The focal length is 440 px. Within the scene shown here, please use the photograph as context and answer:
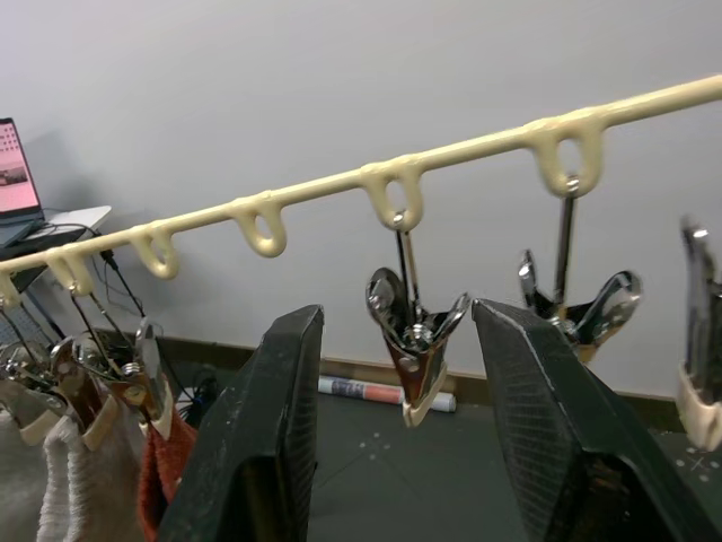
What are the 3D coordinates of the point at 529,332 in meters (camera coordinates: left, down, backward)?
(-0.030, 0.011, -0.078)

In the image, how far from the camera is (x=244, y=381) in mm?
72

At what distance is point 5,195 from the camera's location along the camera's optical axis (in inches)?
37.78

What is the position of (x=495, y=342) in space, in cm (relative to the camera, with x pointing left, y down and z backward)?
(-2.8, 1.5, -9.1)

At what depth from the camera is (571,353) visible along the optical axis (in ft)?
0.24

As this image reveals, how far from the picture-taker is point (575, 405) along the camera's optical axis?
2.53 inches

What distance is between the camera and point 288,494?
2.51 inches

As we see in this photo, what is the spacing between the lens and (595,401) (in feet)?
0.21

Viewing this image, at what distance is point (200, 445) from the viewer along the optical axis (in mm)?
64

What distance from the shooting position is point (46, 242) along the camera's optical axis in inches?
35.87

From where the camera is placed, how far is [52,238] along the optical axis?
91.7 cm
